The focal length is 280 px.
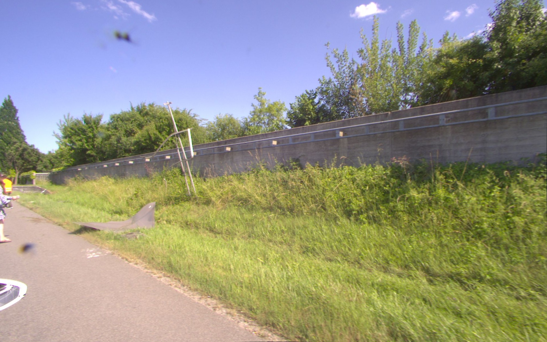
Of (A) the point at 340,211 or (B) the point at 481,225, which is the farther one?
(A) the point at 340,211

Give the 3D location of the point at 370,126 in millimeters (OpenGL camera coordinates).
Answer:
(2524, 1247, -7273)

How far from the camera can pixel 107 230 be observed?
24.7 ft

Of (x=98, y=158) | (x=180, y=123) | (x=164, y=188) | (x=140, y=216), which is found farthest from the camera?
(x=98, y=158)

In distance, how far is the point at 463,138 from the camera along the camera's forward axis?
5.94 m

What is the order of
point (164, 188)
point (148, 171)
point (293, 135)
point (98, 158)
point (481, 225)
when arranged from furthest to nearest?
point (98, 158), point (148, 171), point (164, 188), point (293, 135), point (481, 225)

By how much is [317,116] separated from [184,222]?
587 centimetres

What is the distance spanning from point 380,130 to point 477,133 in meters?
2.02

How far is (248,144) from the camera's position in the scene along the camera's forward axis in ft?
34.6

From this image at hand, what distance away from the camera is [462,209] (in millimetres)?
4854

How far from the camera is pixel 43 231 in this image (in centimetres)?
789

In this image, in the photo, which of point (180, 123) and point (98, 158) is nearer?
point (180, 123)

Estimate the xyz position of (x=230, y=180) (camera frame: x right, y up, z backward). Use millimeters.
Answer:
(-1609, -166, -10414)

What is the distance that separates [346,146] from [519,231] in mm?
4240

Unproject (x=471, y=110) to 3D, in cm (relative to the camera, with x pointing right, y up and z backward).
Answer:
(393, 125, -558)

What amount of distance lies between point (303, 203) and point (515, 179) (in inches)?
164

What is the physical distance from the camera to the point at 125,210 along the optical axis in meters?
12.1

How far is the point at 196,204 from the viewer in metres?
10.1

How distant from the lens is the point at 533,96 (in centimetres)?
522

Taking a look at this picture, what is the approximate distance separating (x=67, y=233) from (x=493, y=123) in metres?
10.7

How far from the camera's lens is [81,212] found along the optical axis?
36.9ft

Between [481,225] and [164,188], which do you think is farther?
[164,188]

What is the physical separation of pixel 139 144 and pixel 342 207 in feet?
57.4
